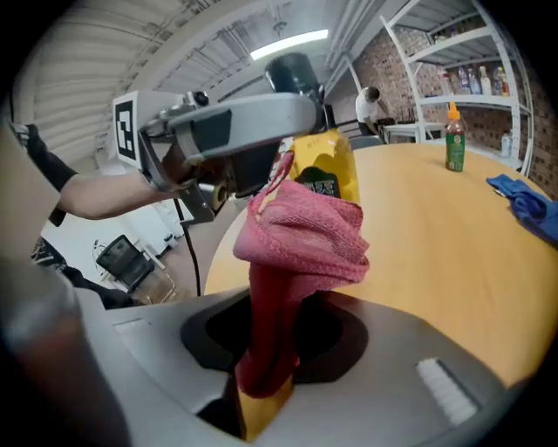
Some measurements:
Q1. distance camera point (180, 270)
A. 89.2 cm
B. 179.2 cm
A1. B

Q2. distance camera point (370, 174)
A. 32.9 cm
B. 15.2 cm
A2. A

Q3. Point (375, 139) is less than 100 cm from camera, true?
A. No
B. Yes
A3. B

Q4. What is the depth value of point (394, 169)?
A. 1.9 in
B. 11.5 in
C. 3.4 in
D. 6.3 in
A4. B

